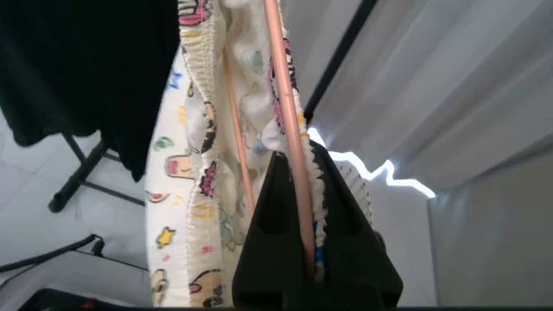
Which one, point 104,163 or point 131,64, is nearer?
point 131,64

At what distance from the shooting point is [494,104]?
3.171ft

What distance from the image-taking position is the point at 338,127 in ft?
4.260

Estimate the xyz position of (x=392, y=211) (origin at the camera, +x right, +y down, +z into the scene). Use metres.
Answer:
(0.601, 0.272, 1.403)

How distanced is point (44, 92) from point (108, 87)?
0.116m

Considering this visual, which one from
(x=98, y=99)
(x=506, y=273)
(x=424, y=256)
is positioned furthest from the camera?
(x=424, y=256)

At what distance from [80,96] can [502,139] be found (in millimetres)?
1369

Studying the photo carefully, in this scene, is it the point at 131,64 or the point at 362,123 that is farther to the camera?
the point at 362,123

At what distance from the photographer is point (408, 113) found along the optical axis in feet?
3.658

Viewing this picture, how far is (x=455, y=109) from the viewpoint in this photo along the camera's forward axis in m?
1.035

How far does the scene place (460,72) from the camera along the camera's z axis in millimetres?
913

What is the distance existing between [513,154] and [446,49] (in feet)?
1.897

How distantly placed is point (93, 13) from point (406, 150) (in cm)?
125.4

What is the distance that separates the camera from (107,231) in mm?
1060

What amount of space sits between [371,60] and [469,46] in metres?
0.288

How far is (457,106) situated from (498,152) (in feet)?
0.994

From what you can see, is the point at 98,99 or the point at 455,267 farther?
the point at 455,267

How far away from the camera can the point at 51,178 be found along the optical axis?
3.614 ft

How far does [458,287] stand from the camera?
1.159m

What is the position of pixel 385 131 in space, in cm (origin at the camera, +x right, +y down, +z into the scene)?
(49.5, -11.3, 122.9)

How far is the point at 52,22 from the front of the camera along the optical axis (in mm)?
426

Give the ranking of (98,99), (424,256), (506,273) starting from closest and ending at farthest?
(98,99) → (506,273) → (424,256)

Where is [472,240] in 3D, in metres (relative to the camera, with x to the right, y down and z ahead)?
(0.846, 0.355, 1.172)
